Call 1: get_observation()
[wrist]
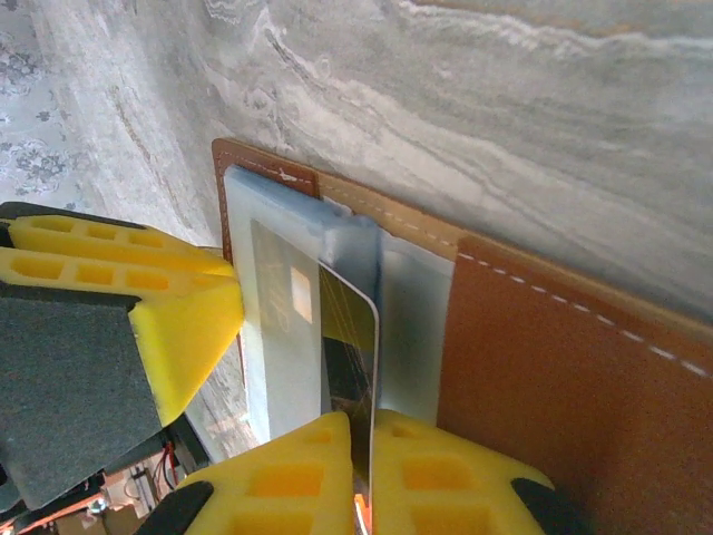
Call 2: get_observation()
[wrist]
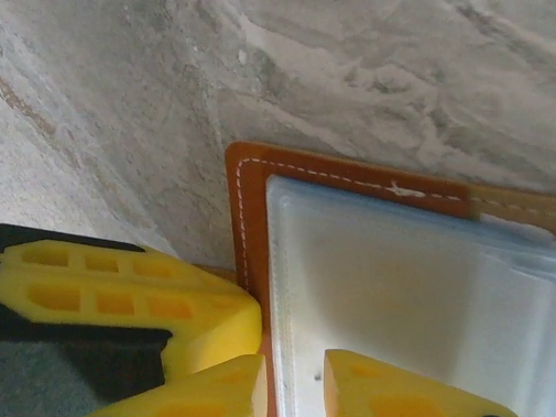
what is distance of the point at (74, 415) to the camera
8.0 cm
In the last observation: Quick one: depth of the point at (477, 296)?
7.7 cm
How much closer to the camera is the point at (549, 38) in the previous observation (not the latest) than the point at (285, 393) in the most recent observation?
6.9 cm
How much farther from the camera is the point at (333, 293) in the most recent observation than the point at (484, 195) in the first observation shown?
3.0 cm
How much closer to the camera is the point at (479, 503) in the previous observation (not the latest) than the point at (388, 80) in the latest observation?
2.1 cm
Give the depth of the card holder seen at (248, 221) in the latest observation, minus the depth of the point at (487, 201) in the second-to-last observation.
4.4 cm
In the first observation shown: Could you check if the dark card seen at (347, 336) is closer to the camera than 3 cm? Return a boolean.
false
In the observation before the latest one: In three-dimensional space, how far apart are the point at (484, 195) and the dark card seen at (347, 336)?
3.6 cm
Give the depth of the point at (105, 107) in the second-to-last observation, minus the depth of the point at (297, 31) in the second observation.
19.0 cm
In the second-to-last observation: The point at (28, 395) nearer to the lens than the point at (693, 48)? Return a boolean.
false
